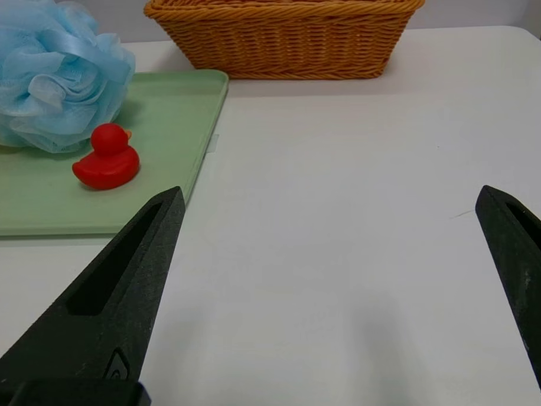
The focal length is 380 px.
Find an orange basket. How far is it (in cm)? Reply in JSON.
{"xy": [262, 39], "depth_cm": 40.7}
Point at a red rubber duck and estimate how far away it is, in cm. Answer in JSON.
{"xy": [105, 169], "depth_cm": 29.4}
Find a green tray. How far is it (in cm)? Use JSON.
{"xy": [13, 194], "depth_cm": 30.9}
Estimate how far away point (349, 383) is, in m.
0.184
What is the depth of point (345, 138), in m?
0.347
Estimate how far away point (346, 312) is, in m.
0.213
